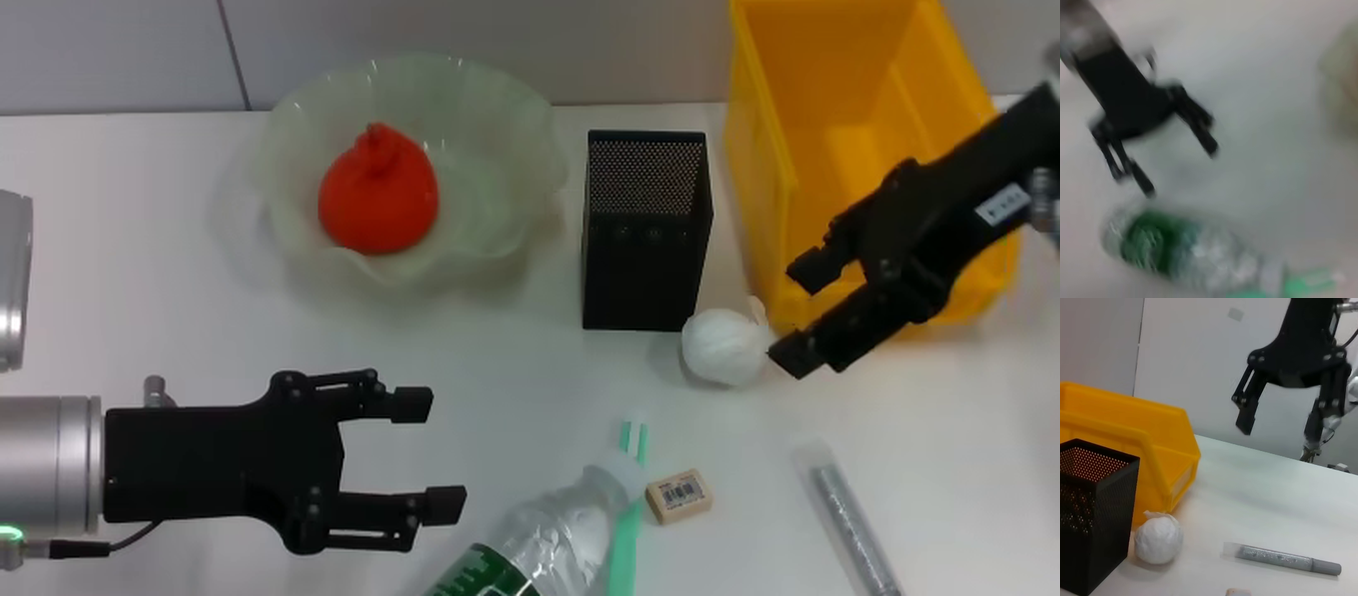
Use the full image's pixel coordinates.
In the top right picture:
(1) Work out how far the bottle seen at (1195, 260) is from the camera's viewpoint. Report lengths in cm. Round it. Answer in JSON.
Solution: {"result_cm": 33}
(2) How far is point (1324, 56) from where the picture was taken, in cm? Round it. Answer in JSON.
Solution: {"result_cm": 42}
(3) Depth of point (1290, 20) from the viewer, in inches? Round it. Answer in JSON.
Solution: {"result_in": 22}
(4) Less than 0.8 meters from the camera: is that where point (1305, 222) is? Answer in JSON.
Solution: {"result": true}
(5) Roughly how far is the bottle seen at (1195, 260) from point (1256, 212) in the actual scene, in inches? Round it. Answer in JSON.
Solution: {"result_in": 4}
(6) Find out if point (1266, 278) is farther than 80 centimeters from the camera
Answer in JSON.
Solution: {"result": false}
